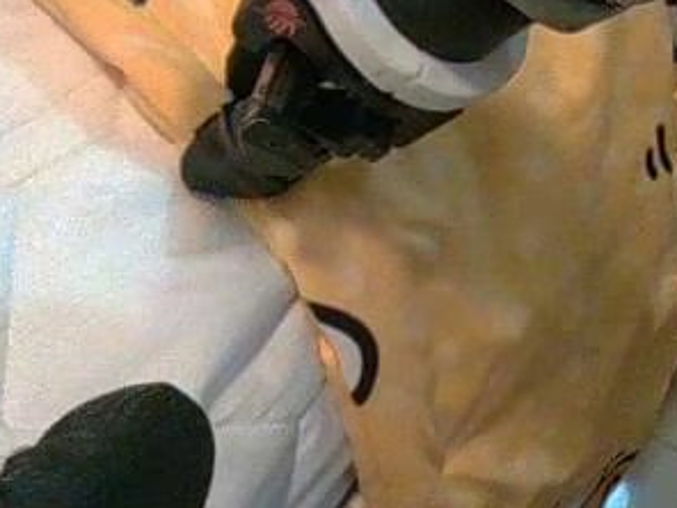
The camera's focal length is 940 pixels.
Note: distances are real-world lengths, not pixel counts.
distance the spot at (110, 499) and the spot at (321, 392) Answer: Close to 22.4 cm.
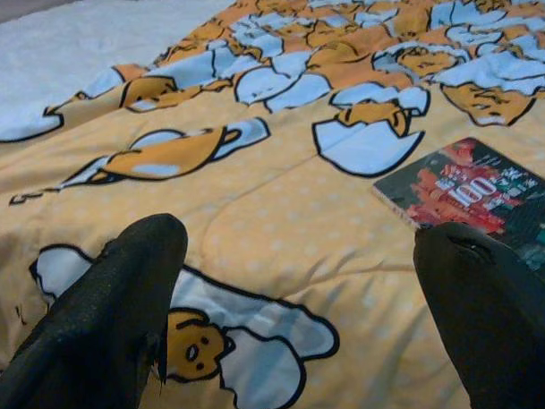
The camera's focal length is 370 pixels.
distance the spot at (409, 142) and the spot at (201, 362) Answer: Close to 33.8 cm.
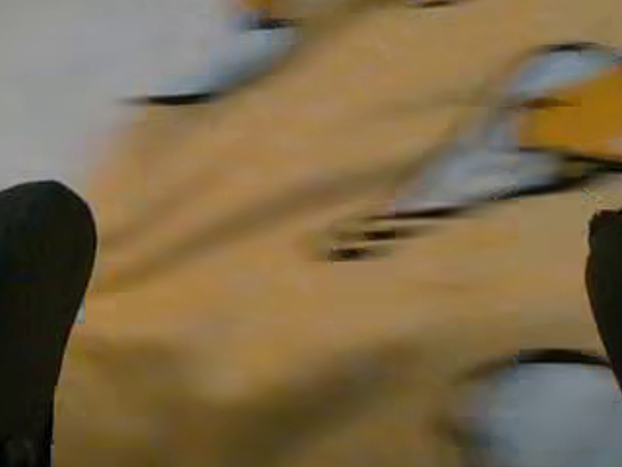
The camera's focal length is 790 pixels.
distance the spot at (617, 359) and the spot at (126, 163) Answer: Close to 33.0 cm.
